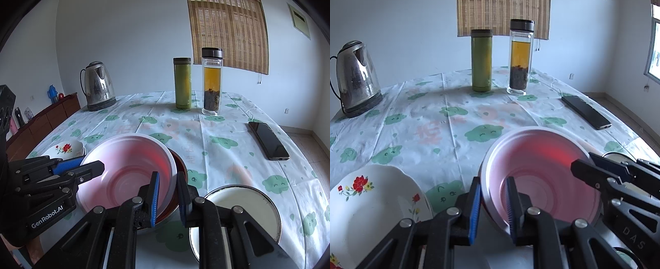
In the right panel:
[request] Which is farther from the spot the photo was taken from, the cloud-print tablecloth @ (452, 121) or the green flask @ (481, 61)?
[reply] the green flask
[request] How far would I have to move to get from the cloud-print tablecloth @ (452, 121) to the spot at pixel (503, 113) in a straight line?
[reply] roughly 113 mm
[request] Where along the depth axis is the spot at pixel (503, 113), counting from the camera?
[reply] roughly 344 mm
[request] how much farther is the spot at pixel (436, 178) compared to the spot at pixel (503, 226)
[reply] roughly 107 mm
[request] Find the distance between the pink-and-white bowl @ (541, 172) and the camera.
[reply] roughly 169 mm
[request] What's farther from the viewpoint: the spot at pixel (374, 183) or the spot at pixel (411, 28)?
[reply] the spot at pixel (411, 28)
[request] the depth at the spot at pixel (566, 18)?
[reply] roughly 1560 mm
